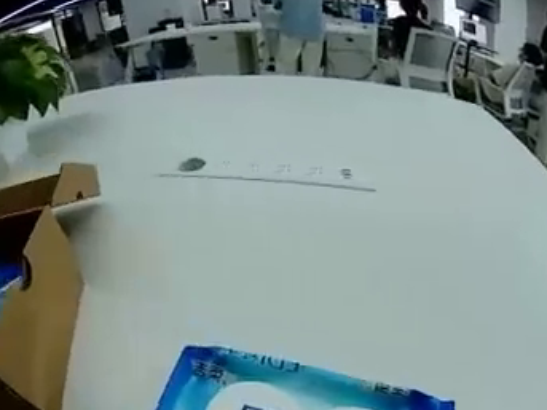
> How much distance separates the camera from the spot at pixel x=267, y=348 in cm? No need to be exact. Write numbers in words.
twenty-three centimetres
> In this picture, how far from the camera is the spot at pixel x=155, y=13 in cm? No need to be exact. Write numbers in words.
four hundred thirty-nine centimetres
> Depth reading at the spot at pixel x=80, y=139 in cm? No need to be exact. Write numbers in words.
sixty centimetres
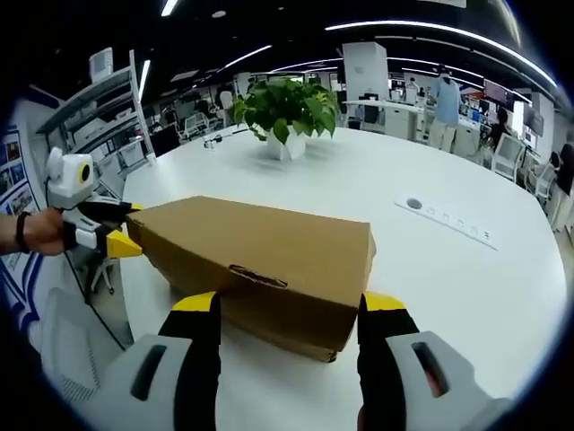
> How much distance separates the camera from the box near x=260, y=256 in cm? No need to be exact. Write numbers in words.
twelve centimetres
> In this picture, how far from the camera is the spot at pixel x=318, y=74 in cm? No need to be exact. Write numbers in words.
four hundred sixty-three centimetres
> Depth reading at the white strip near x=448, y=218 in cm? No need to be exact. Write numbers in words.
thirty-one centimetres
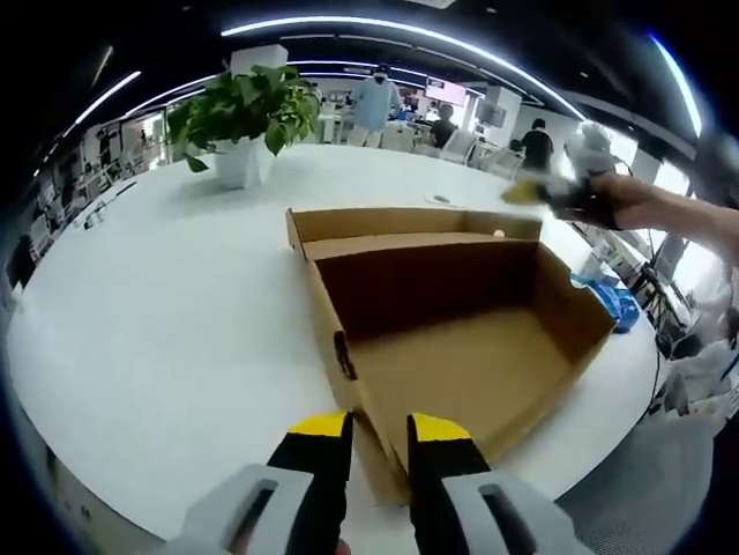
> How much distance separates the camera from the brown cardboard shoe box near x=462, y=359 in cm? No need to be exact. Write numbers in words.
twenty-two centimetres
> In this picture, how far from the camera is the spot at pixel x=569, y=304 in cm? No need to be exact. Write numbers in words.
twenty-three centimetres
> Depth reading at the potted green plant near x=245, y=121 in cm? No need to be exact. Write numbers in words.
thirty-one centimetres
